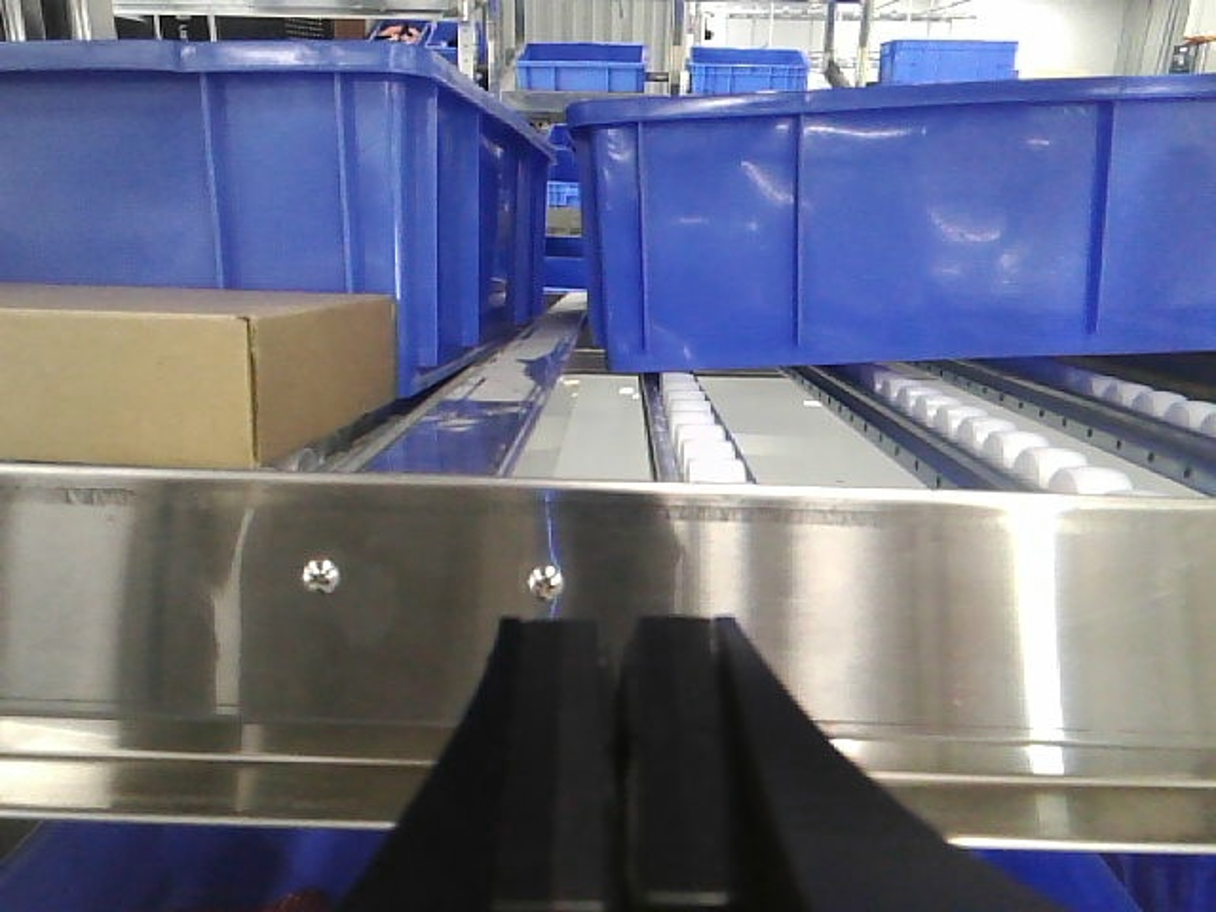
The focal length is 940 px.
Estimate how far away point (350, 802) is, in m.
0.25
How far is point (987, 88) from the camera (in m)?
0.57
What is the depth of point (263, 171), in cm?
46.6
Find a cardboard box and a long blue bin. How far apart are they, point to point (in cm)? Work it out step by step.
Cardboard box: at (179, 379), depth ≈ 32.5 cm
Long blue bin: at (977, 219), depth ≈ 59.3 cm
Offset across the image ≈ 39.4 cm
Depth offset = 59.3 - 32.5 = 26.8 cm
Straight-line distance = sqrt(offset across the image^2 + depth offset^2) = sqrt(39.4^2 + 26.8^2) = 47.7 cm
